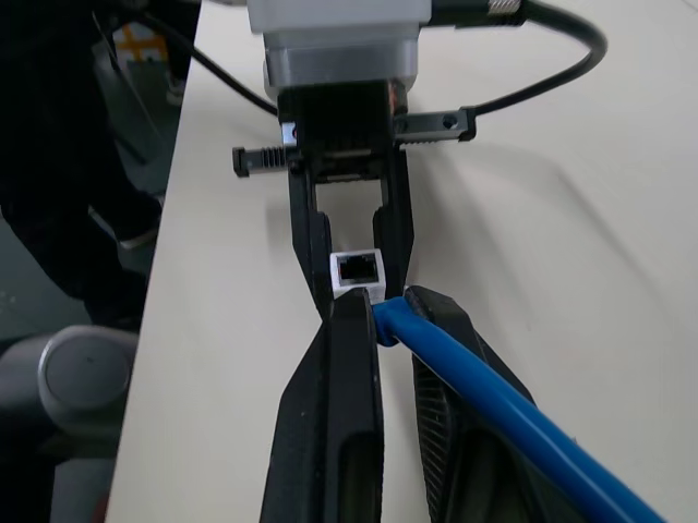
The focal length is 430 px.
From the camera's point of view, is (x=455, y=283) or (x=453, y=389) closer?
(x=453, y=389)

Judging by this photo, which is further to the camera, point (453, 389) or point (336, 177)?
point (336, 177)

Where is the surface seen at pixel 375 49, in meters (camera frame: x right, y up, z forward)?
(0.008, 0.056, 0.114)

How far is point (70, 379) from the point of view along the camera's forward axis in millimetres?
296

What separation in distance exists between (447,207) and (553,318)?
0.254 feet

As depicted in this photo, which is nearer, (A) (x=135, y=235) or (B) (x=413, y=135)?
(B) (x=413, y=135)

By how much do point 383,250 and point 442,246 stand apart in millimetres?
49

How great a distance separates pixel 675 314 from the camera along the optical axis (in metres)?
0.179

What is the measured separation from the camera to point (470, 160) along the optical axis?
24.7cm

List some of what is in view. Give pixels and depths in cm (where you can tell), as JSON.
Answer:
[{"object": "blue cable", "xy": [469, 376]}, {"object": "coupler", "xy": [358, 269], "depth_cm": 17.3}]

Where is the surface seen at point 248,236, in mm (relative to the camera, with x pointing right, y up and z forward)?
(-51, 13, 227)

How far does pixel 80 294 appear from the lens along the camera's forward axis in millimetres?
920

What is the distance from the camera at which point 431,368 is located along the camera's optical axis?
0.224 feet

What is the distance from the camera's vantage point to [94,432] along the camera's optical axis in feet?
0.969

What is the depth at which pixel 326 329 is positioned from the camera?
0.252 feet

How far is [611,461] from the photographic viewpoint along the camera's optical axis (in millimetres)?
148

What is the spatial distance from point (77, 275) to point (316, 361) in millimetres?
979
